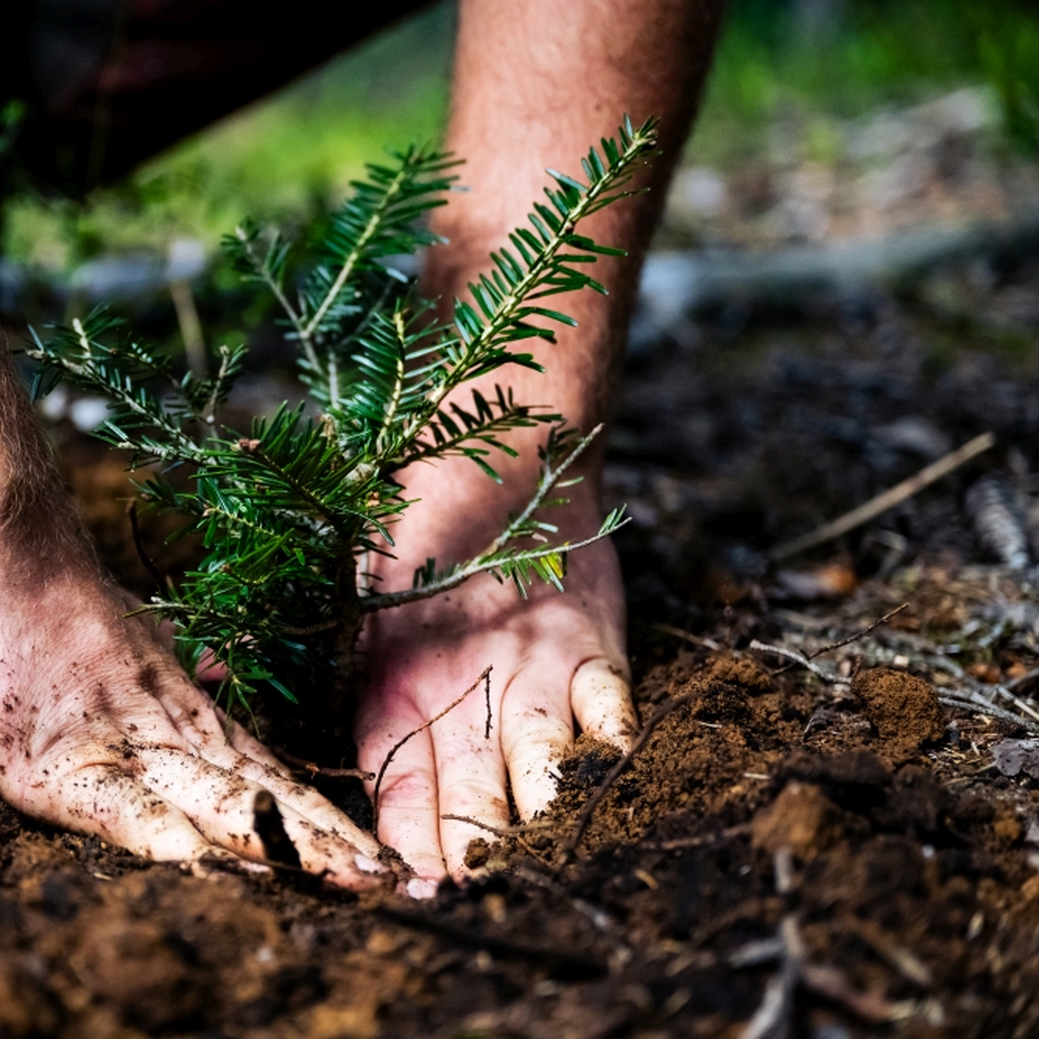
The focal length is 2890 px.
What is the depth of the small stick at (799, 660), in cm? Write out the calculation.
Endpoints: (751, 641), (850, 683)
True span ≈ 3.4 cm
Span in the image = √((850 − 751)² + (683 − 641)²) = 108 px
Depth = focal length × true span / span in the image = 2890 × 3.4 / 108 = 91.0 cm
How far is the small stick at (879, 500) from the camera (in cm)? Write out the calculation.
Endpoints: (773, 560), (995, 438)
True span ≈ 9.5 cm
Span in the image = √((995 − 773)² + (560 − 438)²) = 253 px
Depth = focal length × true span / span in the image = 2890 × 9.5 / 253 = 108.5 cm
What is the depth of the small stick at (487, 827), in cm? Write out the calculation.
Endpoints: (439, 817), (519, 833)
True span ≈ 2.4 cm
Span in the image = √((519 − 439)² + (833 − 817)²) = 82 px
Depth = focal length × true span / span in the image = 2890 × 2.4 / 82 = 84.6 cm
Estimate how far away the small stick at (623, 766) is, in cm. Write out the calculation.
Endpoints: (690, 690), (559, 862)
True span ≈ 6.3 cm
Span in the image = √((690 − 559)² + (862 − 690)²) = 216 px
Depth = focal length × true span / span in the image = 2890 × 6.3 / 216 = 84.3 cm
